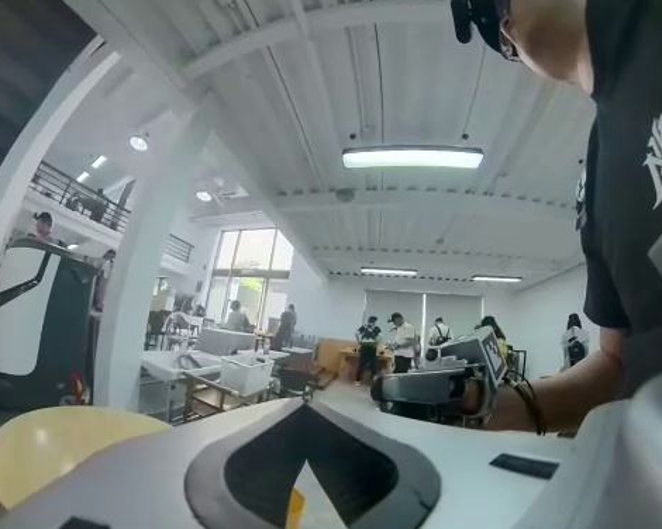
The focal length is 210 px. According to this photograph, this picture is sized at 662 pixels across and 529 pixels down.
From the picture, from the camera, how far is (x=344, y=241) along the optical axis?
13.528 ft

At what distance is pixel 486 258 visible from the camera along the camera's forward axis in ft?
13.03

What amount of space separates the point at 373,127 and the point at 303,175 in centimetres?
98.2

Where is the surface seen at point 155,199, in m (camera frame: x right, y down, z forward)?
(-1.050, -0.435, 1.047)

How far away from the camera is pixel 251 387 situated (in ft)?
3.81

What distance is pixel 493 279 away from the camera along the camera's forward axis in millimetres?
4015

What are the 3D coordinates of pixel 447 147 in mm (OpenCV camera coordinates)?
(930, -947, 1545)

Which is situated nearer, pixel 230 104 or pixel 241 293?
pixel 230 104

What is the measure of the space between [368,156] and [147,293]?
1.87 metres

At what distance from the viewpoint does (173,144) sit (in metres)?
1.18

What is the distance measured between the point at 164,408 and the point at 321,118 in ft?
9.14

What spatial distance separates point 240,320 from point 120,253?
3.30 m

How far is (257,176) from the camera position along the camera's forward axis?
2.23 metres

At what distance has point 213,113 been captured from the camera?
4.786ft

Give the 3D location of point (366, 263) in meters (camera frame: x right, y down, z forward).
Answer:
(0.758, -0.020, 4.525)

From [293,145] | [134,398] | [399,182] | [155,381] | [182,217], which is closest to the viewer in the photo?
[134,398]

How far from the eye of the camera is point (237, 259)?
5.50 metres

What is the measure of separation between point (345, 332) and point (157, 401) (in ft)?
14.35

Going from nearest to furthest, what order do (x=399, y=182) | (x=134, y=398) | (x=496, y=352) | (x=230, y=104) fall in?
(x=496, y=352) → (x=134, y=398) → (x=230, y=104) → (x=399, y=182)

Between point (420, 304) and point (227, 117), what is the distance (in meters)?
5.42

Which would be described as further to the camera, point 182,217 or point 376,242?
point 182,217

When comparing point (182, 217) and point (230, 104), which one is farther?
point (182, 217)

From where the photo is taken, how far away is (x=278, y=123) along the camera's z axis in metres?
1.76
